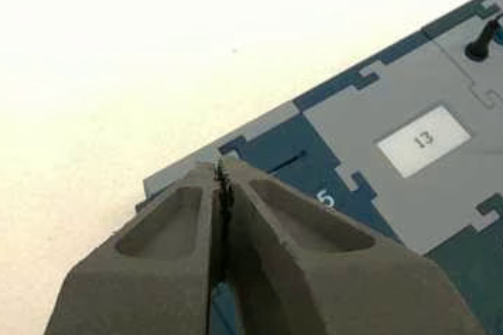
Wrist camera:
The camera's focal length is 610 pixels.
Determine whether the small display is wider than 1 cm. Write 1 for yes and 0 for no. 1
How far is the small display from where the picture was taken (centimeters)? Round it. It's 35 cm away.
